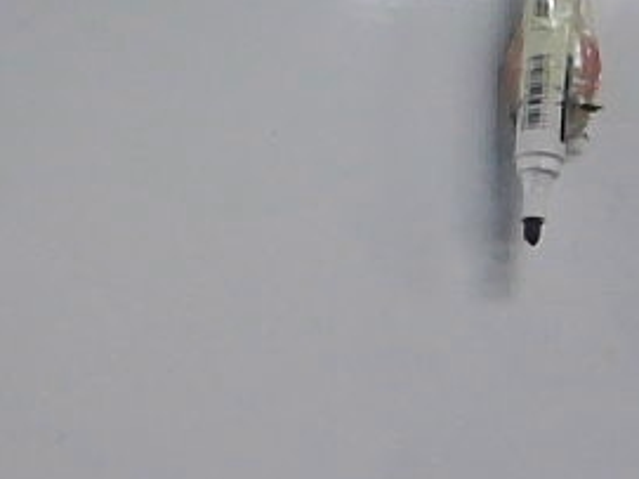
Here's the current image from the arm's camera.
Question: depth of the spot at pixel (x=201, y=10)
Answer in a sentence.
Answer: The spot at pixel (x=201, y=10) lies at roughly 37.9 centimetres from the camera.

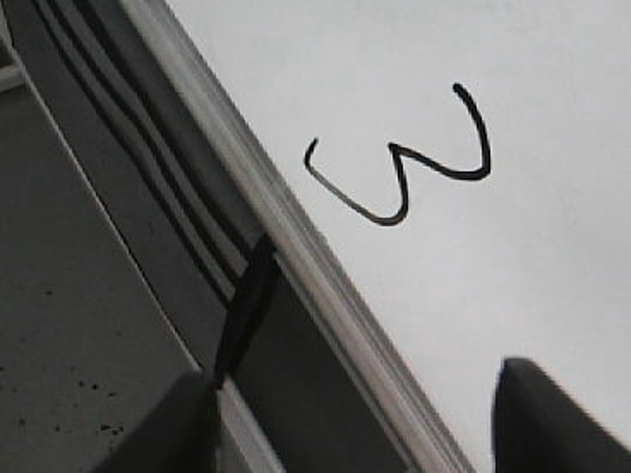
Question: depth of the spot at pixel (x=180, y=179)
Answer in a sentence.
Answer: The spot at pixel (x=180, y=179) lies at roughly 53.2 centimetres from the camera.

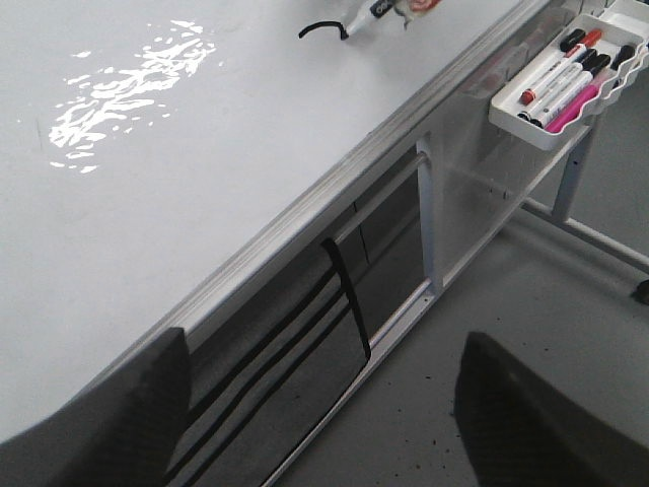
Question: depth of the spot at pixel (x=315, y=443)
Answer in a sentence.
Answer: The spot at pixel (x=315, y=443) lies at roughly 106.2 centimetres from the camera.

